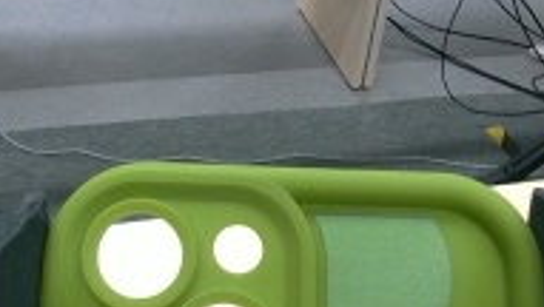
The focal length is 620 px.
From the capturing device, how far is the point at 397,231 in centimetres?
9.4

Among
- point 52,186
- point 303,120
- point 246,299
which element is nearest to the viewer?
point 246,299

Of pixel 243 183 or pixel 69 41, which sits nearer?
pixel 243 183

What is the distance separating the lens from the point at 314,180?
92 mm

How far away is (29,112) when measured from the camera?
5.147ft

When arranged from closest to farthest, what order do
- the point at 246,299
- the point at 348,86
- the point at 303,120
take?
the point at 246,299, the point at 303,120, the point at 348,86

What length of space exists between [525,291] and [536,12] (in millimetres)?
2294

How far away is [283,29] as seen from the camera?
2.010 m

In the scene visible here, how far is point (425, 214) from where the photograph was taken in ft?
0.310

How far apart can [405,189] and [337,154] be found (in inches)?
55.70

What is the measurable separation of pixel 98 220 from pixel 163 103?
1.577 meters

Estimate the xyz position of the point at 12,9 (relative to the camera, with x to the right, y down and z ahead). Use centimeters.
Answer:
(-86.6, -47.9, 203.1)

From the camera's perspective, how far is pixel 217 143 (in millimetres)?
1515

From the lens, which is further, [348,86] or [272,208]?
[348,86]

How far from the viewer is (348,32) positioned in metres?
1.739

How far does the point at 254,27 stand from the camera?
201.4 cm

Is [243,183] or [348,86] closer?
[243,183]

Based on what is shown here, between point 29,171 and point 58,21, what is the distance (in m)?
0.771

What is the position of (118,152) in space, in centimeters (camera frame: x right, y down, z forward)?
(-37.0, -0.3, 146.5)

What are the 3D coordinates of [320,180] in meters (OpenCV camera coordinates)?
(0.007, 0.004, 0.092)

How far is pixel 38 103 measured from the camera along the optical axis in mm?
1602

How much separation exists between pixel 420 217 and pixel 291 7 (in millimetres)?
2120

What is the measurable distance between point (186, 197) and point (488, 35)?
6.874 feet
